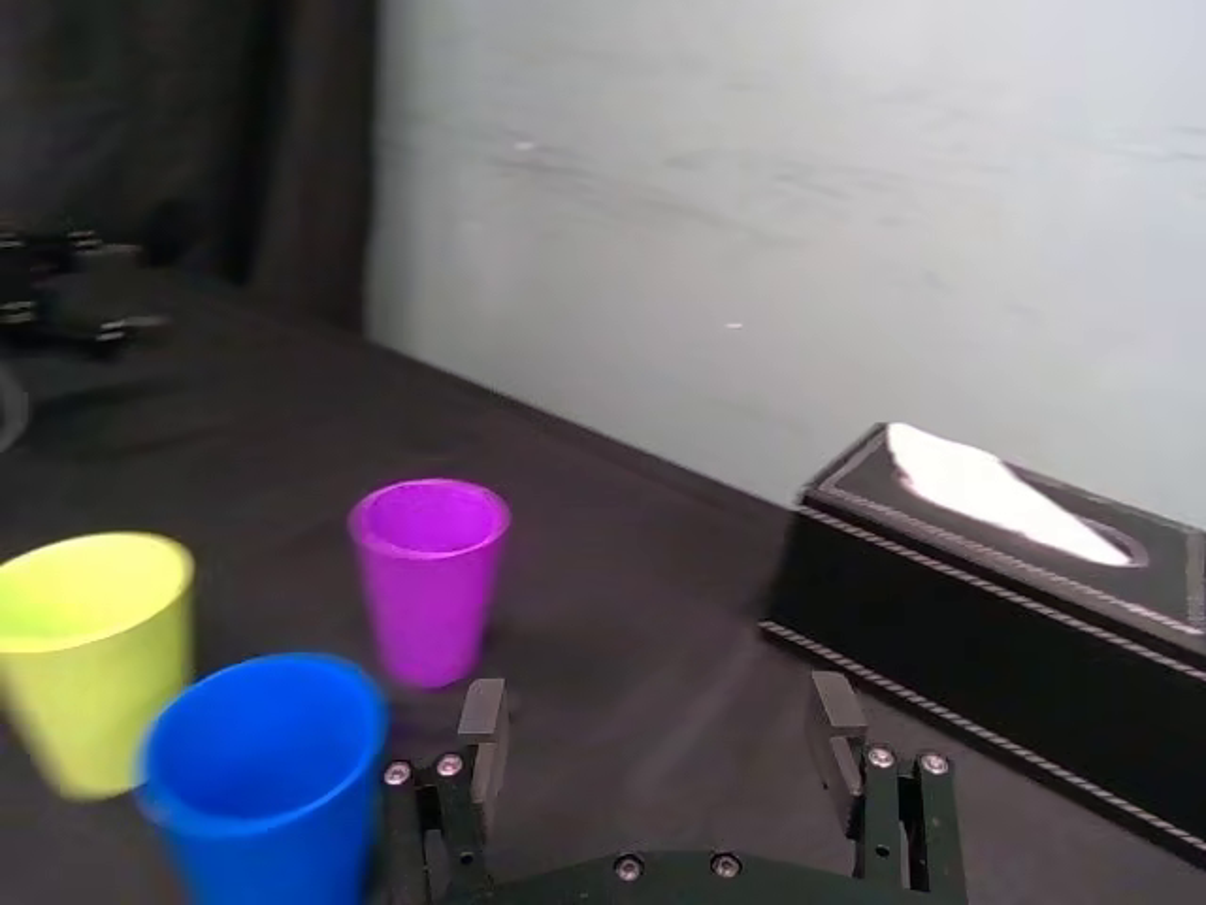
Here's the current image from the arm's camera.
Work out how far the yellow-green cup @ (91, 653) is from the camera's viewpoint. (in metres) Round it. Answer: 0.24 metres.
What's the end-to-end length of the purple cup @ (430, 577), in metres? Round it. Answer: 0.10 metres.
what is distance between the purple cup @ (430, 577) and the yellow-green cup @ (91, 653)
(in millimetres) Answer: 116 millimetres.
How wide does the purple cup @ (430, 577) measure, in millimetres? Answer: 60 millimetres.
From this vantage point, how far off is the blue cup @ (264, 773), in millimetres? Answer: 249 millimetres.
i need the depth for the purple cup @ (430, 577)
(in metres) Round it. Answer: 0.30 metres.
